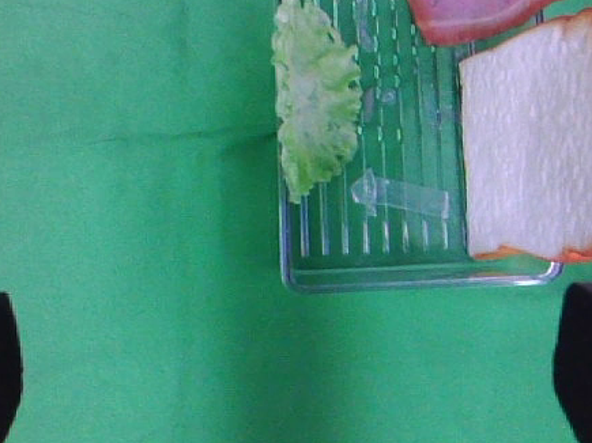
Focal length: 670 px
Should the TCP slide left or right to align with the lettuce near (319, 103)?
right
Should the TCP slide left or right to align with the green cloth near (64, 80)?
left
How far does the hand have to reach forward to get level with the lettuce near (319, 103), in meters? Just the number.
0.247
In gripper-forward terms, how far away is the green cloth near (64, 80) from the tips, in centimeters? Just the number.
24.4
